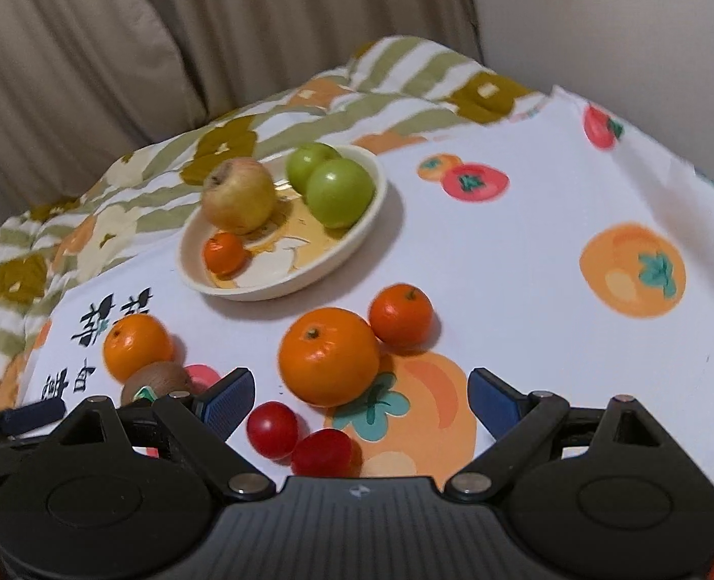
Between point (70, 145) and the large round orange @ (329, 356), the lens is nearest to the large round orange @ (329, 356).
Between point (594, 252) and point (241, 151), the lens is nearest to point (594, 252).
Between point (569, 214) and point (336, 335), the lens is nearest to point (336, 335).
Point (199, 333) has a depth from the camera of 29 cm.
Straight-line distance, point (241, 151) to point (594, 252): 86 cm.
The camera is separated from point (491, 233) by 27 cm.
